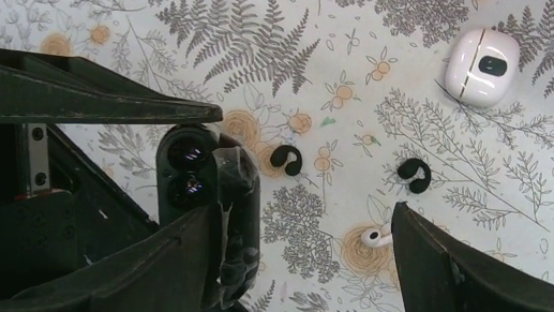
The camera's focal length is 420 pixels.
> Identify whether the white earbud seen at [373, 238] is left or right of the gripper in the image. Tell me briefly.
Relative to the gripper, the white earbud seen at [373, 238] is on the right.
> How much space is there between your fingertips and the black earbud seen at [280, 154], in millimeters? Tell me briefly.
The black earbud seen at [280, 154] lies roughly 199 mm from the fingertips.
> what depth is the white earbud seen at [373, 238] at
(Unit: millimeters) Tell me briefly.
The camera is separated from the white earbud seen at [373, 238] by 322 mm.
